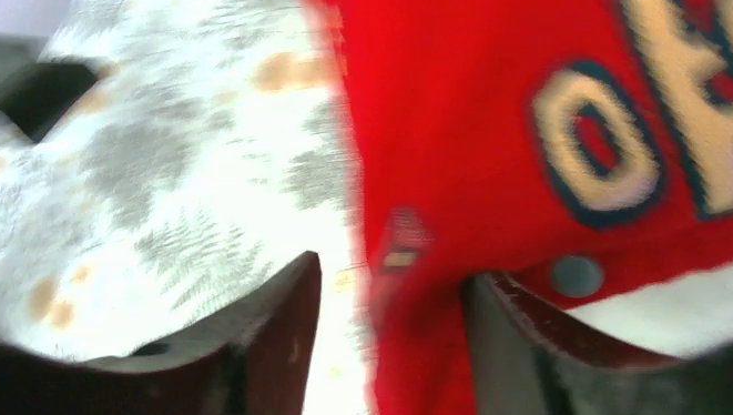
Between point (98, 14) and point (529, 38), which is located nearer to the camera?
point (529, 38)

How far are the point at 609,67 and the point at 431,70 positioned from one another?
0.049 meters

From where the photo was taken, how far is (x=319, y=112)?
363 millimetres

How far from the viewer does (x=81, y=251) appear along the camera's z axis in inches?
17.99

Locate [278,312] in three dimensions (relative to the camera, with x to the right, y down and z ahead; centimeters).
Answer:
(-1.7, 2.1, 9.8)

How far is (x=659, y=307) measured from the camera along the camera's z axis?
0.734ft

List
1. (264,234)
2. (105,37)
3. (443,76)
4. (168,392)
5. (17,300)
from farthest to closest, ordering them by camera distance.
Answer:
(105,37) → (17,300) → (264,234) → (443,76) → (168,392)

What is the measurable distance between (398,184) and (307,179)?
0.696 feet

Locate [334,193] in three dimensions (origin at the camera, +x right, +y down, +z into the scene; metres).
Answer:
(-0.022, -0.010, 0.336)

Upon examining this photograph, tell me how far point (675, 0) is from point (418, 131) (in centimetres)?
7.1

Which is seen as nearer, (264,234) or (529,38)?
(529,38)

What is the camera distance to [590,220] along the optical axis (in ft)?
0.400

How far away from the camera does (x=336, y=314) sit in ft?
1.012

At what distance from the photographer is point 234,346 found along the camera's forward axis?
0.252 feet

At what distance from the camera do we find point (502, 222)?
0.128 m

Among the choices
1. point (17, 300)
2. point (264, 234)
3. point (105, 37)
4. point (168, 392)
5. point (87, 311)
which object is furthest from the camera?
point (105, 37)

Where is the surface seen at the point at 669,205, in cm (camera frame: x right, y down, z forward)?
(7.5, 0.0, 11.5)

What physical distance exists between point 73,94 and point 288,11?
179mm

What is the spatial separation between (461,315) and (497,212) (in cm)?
3.3

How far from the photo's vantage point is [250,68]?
415mm

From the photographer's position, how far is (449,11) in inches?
5.22

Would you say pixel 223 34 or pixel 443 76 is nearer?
pixel 443 76

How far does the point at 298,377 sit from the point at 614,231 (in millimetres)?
89
